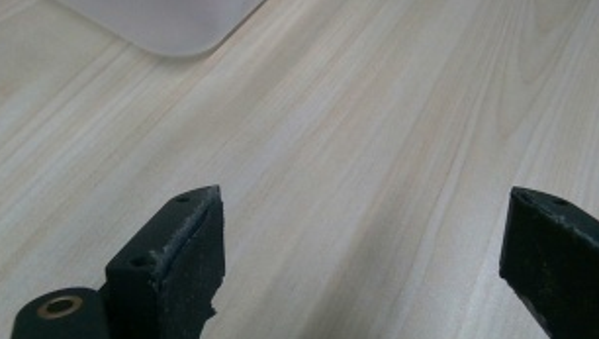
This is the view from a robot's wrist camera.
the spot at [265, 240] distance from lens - 14 centimetres
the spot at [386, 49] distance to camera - 20 centimetres
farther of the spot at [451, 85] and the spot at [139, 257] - the spot at [451, 85]
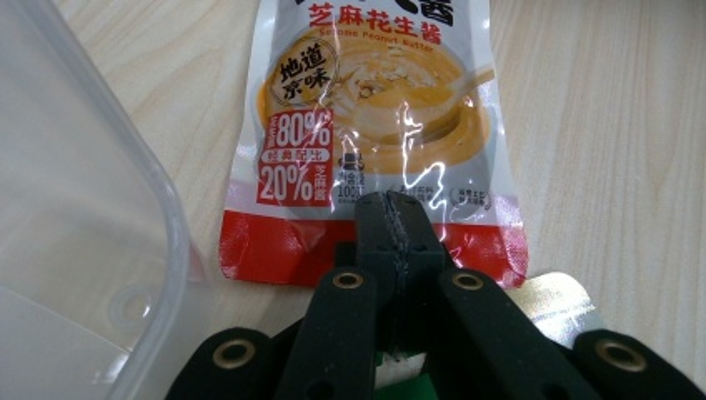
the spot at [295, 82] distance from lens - 12 centimetres
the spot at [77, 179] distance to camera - 11 centimetres
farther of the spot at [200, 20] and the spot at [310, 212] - the spot at [200, 20]
